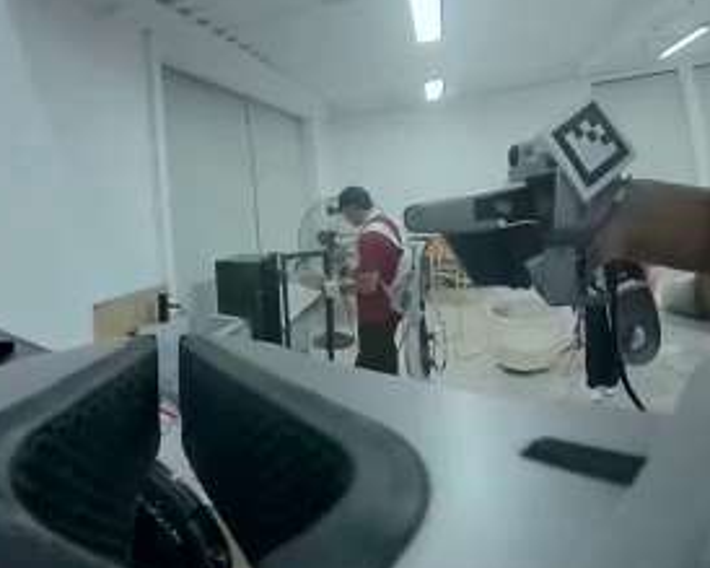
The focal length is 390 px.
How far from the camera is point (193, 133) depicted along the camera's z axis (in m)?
2.680

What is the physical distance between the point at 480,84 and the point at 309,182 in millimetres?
2527

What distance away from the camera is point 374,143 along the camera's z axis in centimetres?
521.3

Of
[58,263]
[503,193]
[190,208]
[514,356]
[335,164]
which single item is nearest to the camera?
[503,193]

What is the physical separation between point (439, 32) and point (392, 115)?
2.689 metres

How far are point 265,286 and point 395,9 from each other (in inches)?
90.94

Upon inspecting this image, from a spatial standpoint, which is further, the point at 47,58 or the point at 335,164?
the point at 335,164

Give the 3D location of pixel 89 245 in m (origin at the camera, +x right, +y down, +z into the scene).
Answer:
(-1.285, -0.123, 1.658)

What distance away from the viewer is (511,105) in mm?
4959

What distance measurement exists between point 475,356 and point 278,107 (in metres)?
3.189

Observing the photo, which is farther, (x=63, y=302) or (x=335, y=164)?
(x=335, y=164)

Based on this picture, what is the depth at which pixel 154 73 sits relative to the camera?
6.444ft

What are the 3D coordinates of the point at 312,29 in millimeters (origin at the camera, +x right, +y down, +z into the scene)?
(-200, -2003, 2781)

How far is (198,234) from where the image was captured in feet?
9.381

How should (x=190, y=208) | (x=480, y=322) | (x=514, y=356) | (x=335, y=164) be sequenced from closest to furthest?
(x=190, y=208) → (x=514, y=356) → (x=480, y=322) → (x=335, y=164)

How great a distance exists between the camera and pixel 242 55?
297.3 cm

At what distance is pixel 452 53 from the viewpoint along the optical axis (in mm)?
3792

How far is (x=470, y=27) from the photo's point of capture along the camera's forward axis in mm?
3191

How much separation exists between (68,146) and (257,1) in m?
1.683

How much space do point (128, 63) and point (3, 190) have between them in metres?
1.161

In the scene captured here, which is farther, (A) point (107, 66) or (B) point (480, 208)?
(A) point (107, 66)

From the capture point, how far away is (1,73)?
0.986m

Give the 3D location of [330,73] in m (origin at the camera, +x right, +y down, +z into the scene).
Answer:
(-0.133, -2.265, 4.033)
